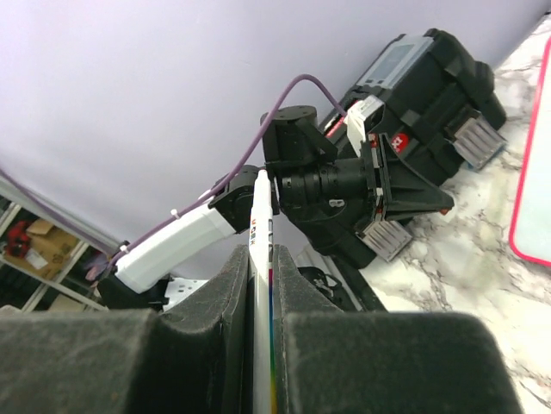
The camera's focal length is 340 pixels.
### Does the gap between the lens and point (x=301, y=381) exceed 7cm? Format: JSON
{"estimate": false}

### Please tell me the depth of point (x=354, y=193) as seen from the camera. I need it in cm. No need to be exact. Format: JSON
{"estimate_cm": 42}

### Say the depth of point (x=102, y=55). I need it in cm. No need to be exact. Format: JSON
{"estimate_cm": 62}

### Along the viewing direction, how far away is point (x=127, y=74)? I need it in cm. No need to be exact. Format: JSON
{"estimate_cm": 64}

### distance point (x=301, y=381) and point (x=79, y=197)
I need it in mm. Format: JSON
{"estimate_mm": 796}

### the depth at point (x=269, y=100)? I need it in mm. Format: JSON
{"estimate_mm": 702}

